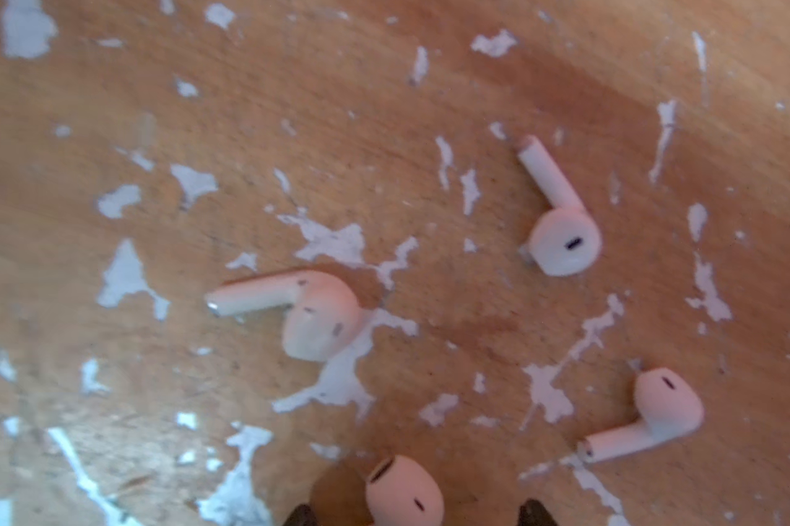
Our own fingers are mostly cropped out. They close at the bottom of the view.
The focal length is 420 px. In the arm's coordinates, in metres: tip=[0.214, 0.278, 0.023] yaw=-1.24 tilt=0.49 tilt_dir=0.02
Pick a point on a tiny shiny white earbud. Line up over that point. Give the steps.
Tiny shiny white earbud: pixel (403, 495)
Where the gripper would land: (414, 519)
Error right in the picture ≈ -0.002 m
Error up in the picture ≈ 0.005 m
Picture right, in the arm's axes = (cos(yaw), sin(yaw)) = (cos(-1.24), sin(-1.24)) = (0.325, -0.946)
Picture up, in the arm's axes = (-sin(yaw), cos(yaw)) = (0.946, 0.325)
Move = error right × picture right + error up × picture up = -0.002 × (0.325, -0.946) + 0.005 × (0.946, 0.325) = (0.004, 0.004) m
New position = tip + move = (0.214, 0.278) + (0.004, 0.004) = (0.218, 0.282) m
Length of the move = √(0.004² + 0.004²) = 0.006 m
Lined up to begin with (within 0.02 m)? 0.006 < 0.02, so yes
